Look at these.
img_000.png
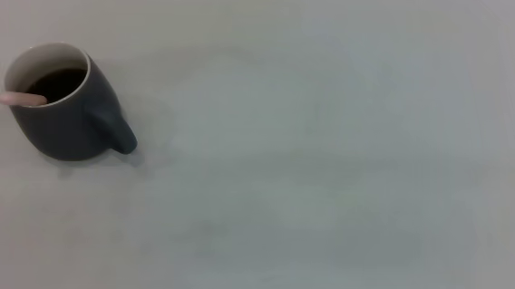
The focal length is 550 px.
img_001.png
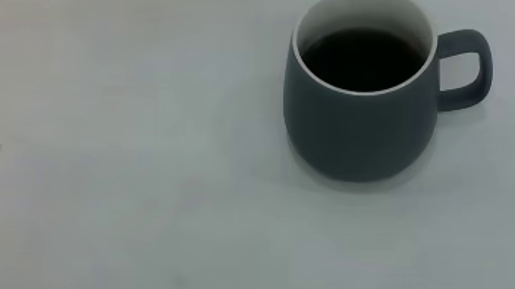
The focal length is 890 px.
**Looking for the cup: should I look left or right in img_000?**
left

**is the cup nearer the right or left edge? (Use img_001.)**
right

